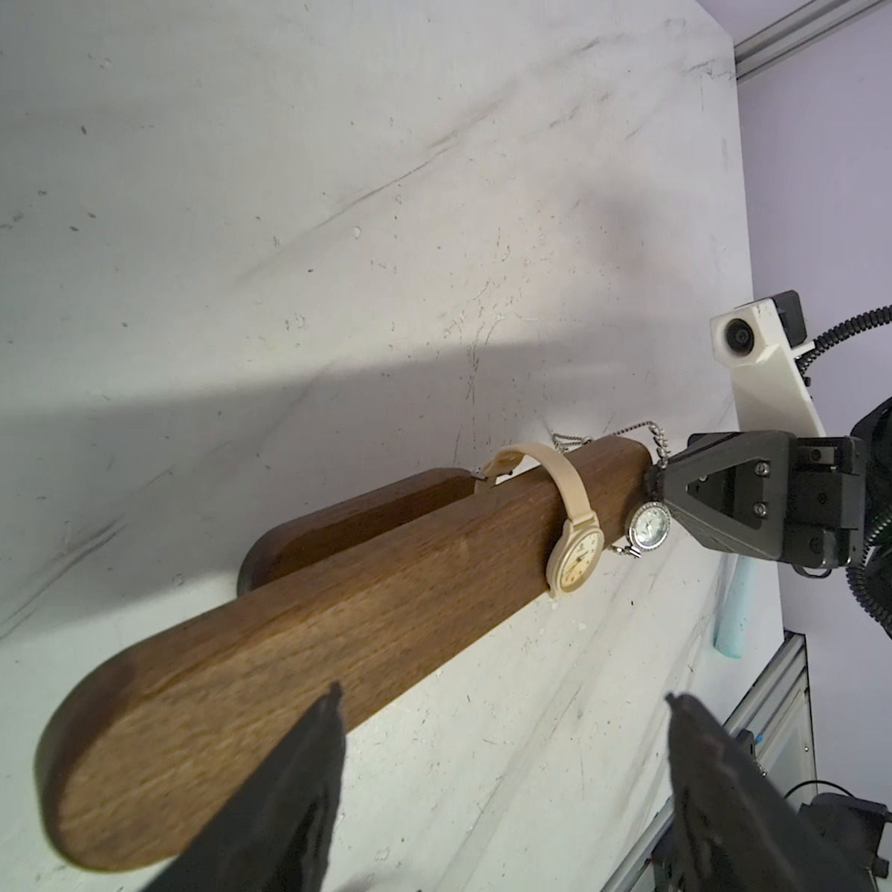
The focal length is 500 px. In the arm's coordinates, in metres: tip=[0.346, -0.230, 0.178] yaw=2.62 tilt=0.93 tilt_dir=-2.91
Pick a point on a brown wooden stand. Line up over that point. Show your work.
Brown wooden stand: at (369, 608)
Where the gripper would land: (340, 645)
Offset right in the image ≈ 0.008 m
Offset up in the image ≈ 0.009 m
Image right, in the arm's axes = (cos(yaw), sin(yaw)) = (cos(2.62), sin(2.62)) = (-0.867, 0.498)
Image up, in the arm's axes = (-sin(yaw), cos(yaw)) = (-0.498, -0.867)
Move = offset right * image right + offset up * image up = 0.008 * (-0.867, 0.498) + 0.009 * (-0.498, -0.867) = (-0.011, -0.004) m
Goal = tip + move = (0.346, -0.230) + (-0.011, -0.004) = (0.335, -0.234) m
Distance to move = sqrt((-0.011)^2 + (-0.004)^2) = 0.012 m
Lined up already (within 0.02 m)? 0.012 < 0.02, so yes
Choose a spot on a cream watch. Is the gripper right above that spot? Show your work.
Cream watch: at (577, 552)
Where the gripper would land: (340, 645)
Offset right in the image ≈ 0.102 m
Offset up in the image ≈ 0.018 m
Image right, in the arm's axes = (cos(yaw), sin(yaw)) = (cos(2.62), sin(2.62)) = (-0.867, 0.498)
Image up, in the arm's axes = (-sin(yaw), cos(yaw)) = (-0.498, -0.867)
Move = offset right * image right + offset up * image up = 0.102 * (-0.867, 0.498) + 0.018 * (-0.498, -0.867) = (-0.097, 0.035) m
Goal = tip + move = (0.346, -0.230) + (-0.097, 0.035) = (0.249, -0.195) m
Distance to move = sqrt((-0.097)^2 + 0.035^2) = 0.103 m
Lined up (within 0.02 m)? 0.103 >= 0.02, so no
